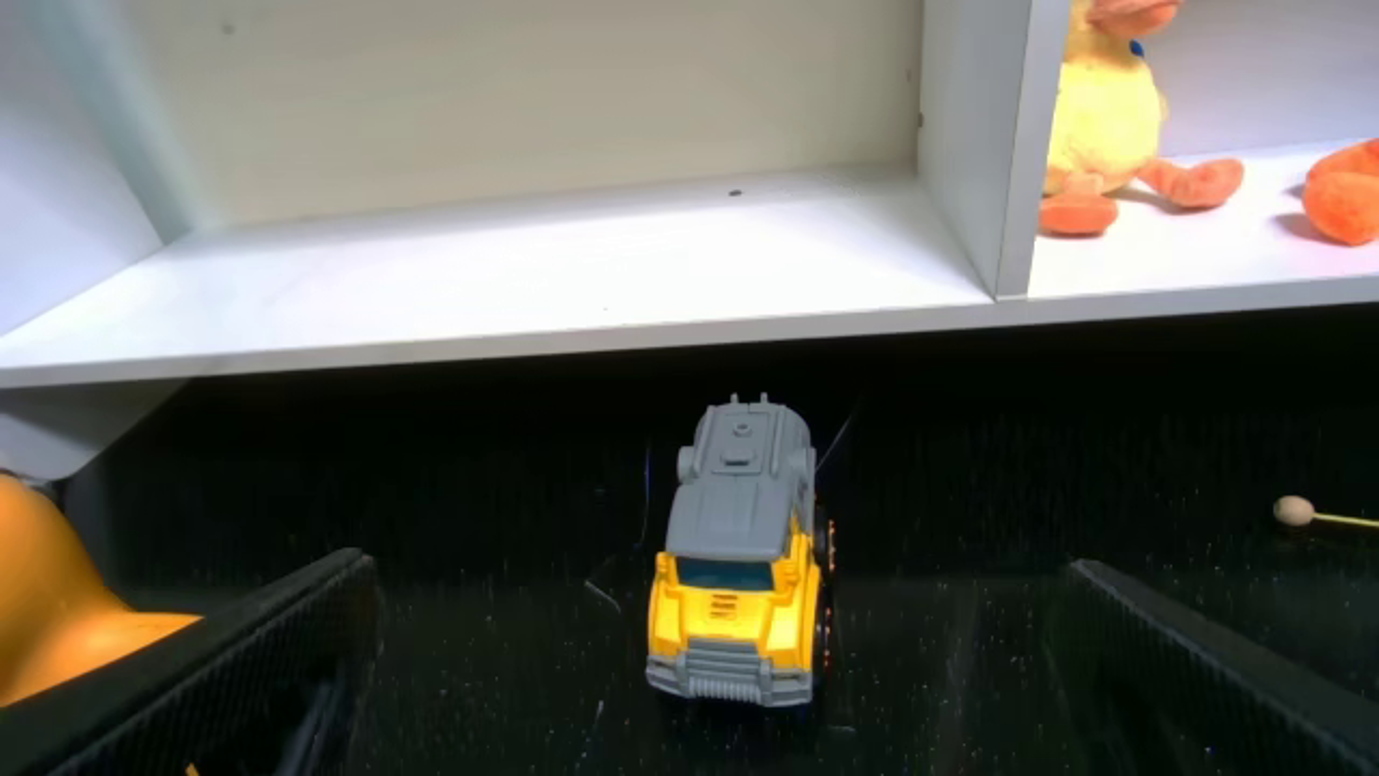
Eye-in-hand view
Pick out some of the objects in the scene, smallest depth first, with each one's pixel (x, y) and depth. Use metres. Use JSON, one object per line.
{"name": "yellow and gray toy truck", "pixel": [740, 606], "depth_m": 0.227}
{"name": "wooden ball stick", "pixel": [1291, 509], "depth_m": 0.291}
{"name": "white shelf", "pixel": [1263, 236], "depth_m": 0.301}
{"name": "yellow plush duck", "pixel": [1110, 113], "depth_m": 0.326}
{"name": "white shelf", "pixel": [850, 251], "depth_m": 0.343}

